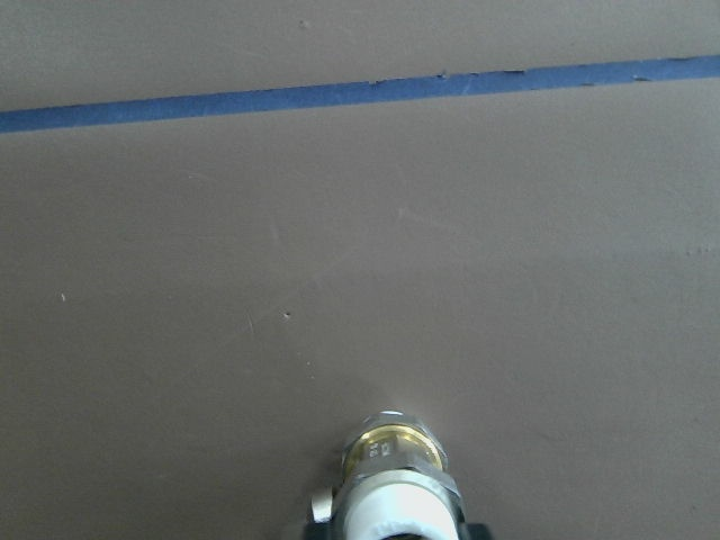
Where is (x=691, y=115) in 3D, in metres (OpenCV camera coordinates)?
(0.148, -0.070, 0.232)

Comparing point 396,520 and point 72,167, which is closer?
point 396,520

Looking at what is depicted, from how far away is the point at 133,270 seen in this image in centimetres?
23.4

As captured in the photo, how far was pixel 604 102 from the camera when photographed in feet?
0.764

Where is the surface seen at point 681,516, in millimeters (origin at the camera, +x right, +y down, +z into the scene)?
(141, 108, 229)

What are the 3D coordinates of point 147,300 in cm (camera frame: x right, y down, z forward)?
(-9.5, 1.2, 23.3)

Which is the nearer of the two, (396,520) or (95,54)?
(396,520)

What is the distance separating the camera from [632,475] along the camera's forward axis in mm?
230

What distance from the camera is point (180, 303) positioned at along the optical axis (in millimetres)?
233

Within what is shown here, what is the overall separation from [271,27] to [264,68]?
1.9 centimetres

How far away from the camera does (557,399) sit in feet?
0.757

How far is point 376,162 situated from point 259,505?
0.527ft

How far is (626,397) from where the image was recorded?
0.756ft

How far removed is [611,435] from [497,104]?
6.11 inches

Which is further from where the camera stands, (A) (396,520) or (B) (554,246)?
(B) (554,246)

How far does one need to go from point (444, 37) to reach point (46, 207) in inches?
7.64

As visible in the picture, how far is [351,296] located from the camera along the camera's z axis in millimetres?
232

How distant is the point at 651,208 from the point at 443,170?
0.308 feet

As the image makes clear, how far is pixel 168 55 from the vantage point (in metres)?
0.235

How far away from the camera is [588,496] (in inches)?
9.04

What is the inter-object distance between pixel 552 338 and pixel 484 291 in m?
0.036
